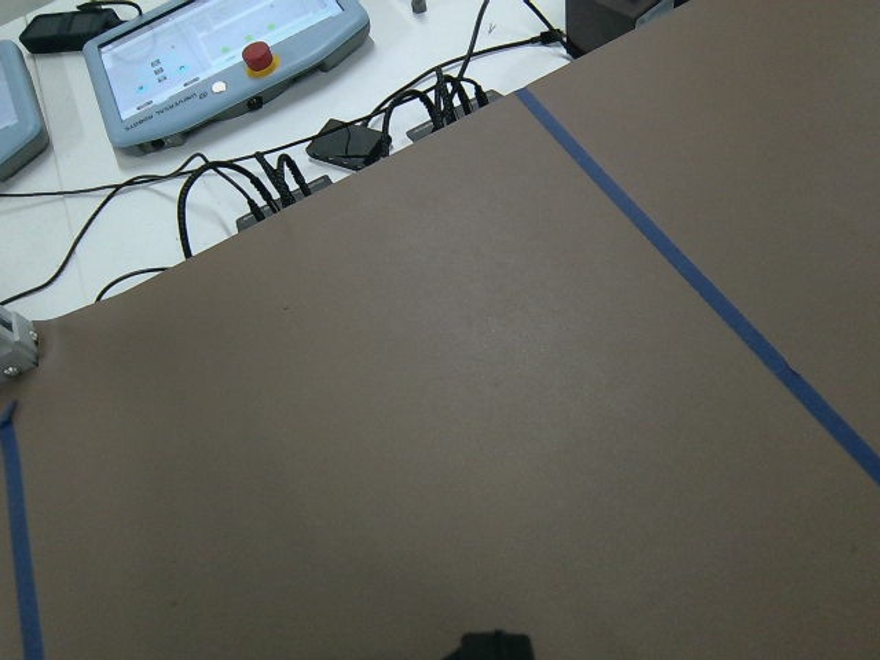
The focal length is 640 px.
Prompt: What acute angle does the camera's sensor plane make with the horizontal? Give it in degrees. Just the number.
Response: 32

